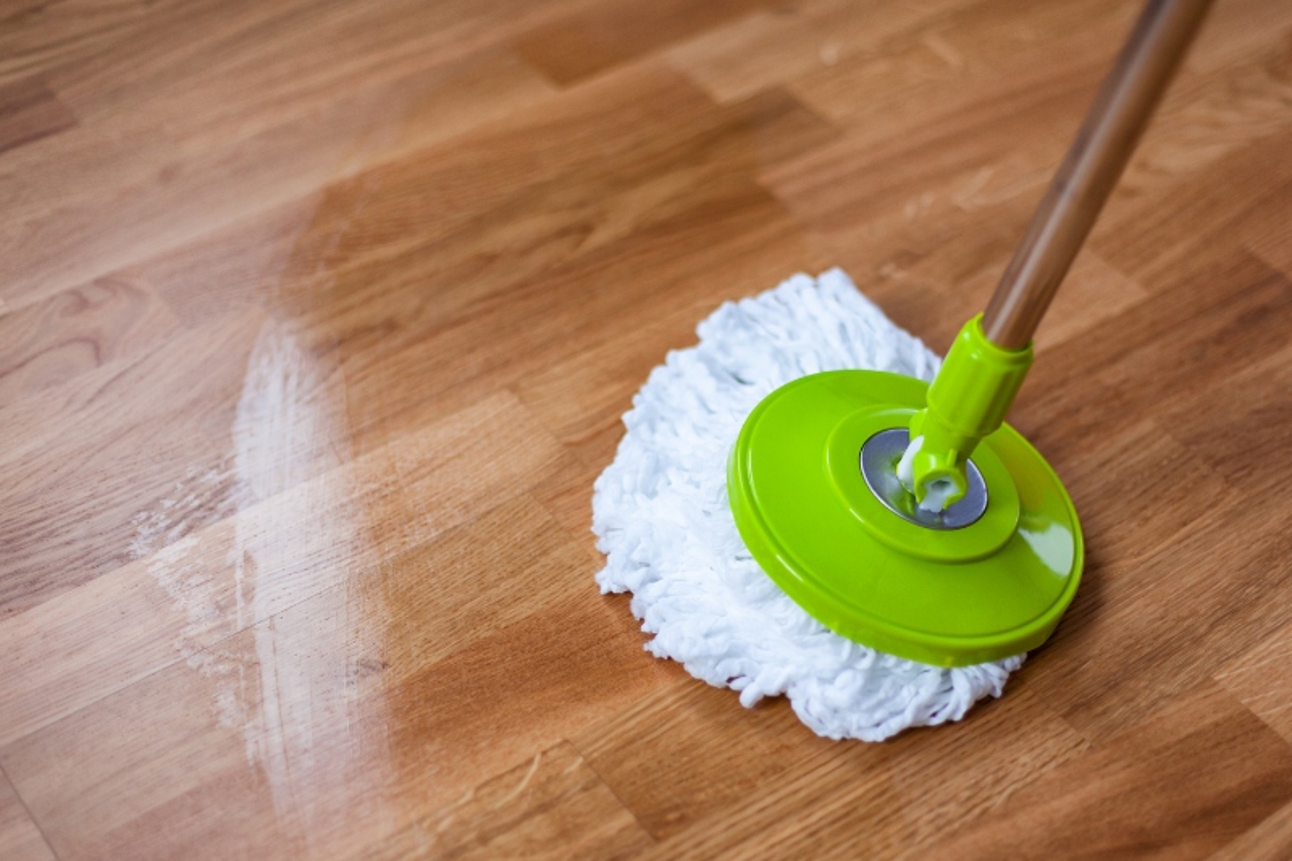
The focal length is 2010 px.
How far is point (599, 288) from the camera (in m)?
1.014
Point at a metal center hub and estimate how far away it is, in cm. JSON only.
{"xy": [901, 498], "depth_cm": 86.8}
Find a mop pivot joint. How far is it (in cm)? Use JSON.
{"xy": [960, 415], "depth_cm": 82.7}
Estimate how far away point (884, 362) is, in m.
0.947
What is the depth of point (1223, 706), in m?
0.866
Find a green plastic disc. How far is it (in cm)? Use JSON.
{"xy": [882, 545], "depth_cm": 85.5}
